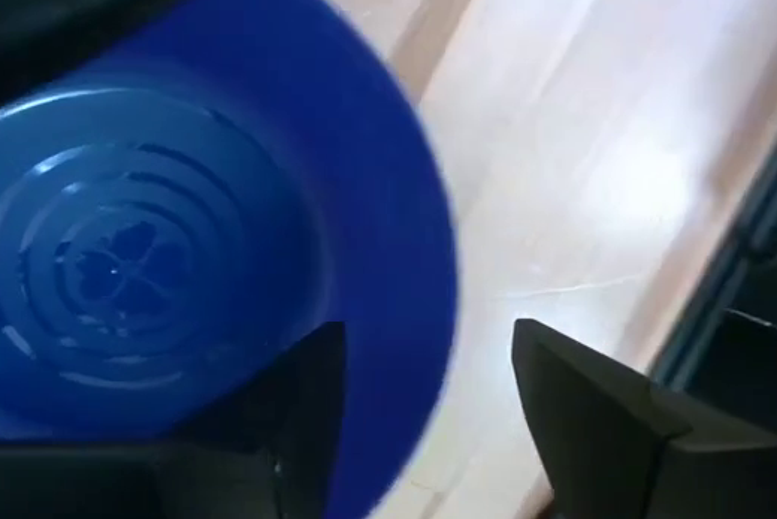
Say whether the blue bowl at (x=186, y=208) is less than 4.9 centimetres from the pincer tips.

No.

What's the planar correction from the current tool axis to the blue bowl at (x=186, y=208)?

Left: 6.0 centimetres and up: 2.7 centimetres.

